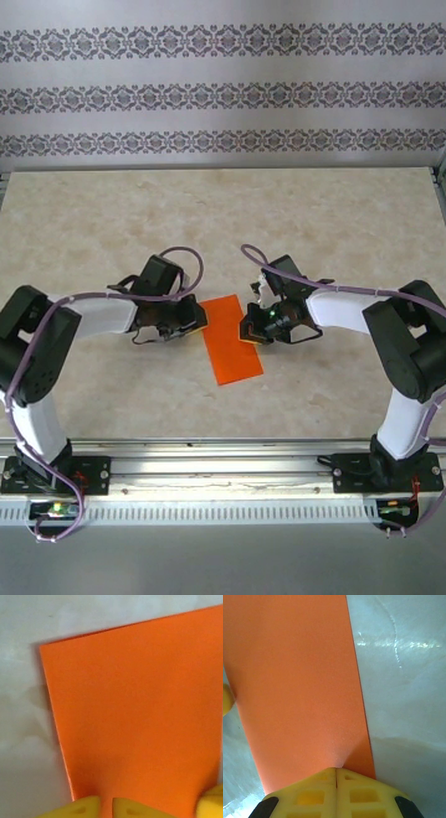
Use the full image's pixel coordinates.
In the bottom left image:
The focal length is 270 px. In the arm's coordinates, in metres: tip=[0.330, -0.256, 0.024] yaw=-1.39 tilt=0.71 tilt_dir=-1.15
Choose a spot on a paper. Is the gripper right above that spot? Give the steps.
Paper: pixel (140, 716)
Where the gripper would land: (92, 799)
Offset right in the picture ≈ 0.022 m
Offset up in the picture ≈ 0.028 m
Picture right, in the arm's axes = (cos(yaw), sin(yaw)) = (cos(-1.39), sin(-1.39)) = (0.180, -0.984)
Picture up, in the arm's axes = (-sin(yaw), cos(yaw)) = (0.984, 0.180)
Move = offset right * picture right + offset up * picture up = 0.022 * (0.180, -0.984) + 0.028 * (0.984, 0.180) = (0.032, -0.017) m
Goal = tip + move = (0.330, -0.256) + (0.032, -0.017) = (0.362, -0.273) m
Length of the move = sqrt(0.032^2 + (-0.017)^2) = 0.036 m
Lined up (within 0.02 m)? 0.036 >= 0.02, so no
